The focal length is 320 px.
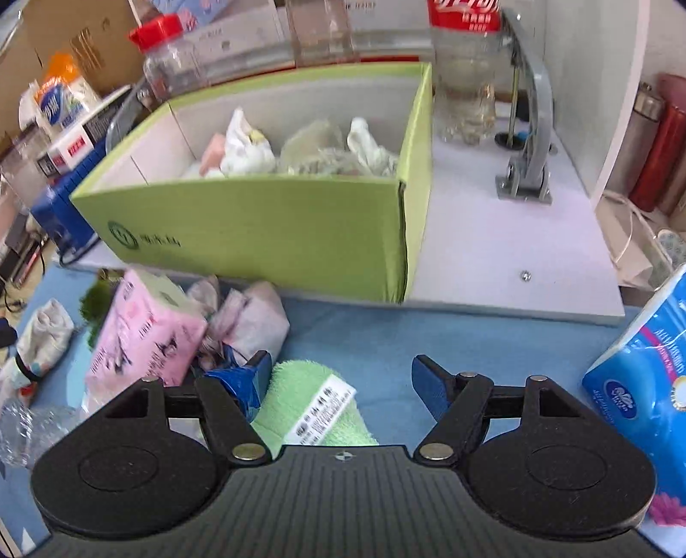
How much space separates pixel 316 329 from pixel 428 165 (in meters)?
0.135

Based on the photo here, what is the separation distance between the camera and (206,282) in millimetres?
209

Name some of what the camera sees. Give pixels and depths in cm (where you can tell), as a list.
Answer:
- folded green towel [313,408]
- green box [266,228]: 15.8 cm
- blue tissue pack [643,369]
- pink tissue pack [142,339]: 15.1 cm
- pale bundled cloth [253,318]: 17.6 cm

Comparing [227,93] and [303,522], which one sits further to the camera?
[227,93]

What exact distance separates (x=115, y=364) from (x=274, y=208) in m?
0.141

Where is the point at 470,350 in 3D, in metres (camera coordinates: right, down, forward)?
(0.074, 0.041, 0.176)

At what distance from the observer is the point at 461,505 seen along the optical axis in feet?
0.134

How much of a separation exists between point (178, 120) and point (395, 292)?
12.14 inches

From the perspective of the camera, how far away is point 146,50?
0.227 meters

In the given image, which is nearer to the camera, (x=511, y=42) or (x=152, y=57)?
(x=511, y=42)

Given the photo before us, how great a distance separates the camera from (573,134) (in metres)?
0.232

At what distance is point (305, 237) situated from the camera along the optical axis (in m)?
0.155

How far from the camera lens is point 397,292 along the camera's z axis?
17.7cm

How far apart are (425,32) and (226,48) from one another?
261 mm

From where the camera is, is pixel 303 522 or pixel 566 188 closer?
pixel 303 522

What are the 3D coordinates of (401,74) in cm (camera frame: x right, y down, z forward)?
(4.4, -16.0, 20.9)

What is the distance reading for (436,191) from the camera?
0.789 ft

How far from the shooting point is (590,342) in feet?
0.519
